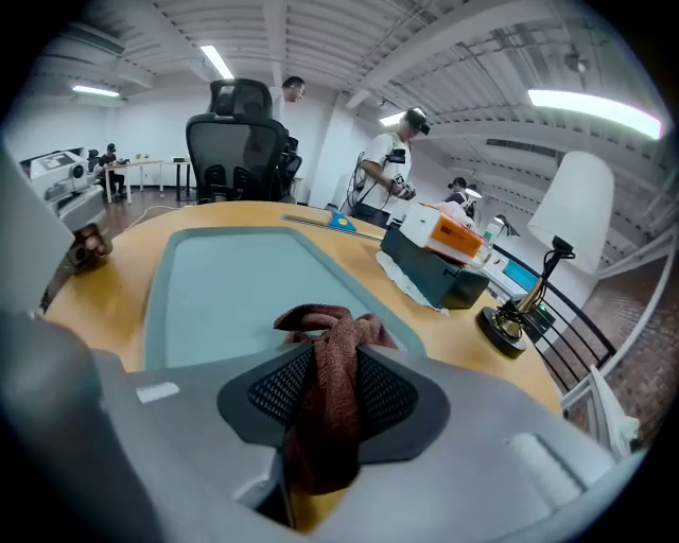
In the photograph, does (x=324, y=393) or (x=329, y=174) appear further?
(x=329, y=174)

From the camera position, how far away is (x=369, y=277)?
0.286 metres

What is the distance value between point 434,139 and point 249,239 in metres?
4.998

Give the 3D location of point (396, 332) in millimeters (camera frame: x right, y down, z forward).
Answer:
(72, 79, 181)

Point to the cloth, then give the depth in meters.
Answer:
(324, 323), 0.121 meters

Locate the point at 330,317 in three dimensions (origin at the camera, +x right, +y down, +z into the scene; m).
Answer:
(-0.005, 0.039, 0.122)

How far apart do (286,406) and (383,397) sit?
0.054 meters

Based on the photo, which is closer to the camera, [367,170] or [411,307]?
[411,307]

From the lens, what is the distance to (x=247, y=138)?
52.5 cm

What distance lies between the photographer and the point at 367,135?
3203mm

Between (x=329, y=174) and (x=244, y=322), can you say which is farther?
(x=329, y=174)

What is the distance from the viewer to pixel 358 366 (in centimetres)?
9.3

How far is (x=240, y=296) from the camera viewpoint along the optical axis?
165 millimetres

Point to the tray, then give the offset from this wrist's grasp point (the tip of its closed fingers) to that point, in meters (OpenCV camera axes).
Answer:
[229, 281], offset (-0.126, -0.036, 0.071)

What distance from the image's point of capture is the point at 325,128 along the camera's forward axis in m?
3.013

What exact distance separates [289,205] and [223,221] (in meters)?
0.313

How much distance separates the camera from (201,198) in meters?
0.681

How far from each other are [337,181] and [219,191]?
11.700 ft

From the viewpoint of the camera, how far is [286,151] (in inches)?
62.42
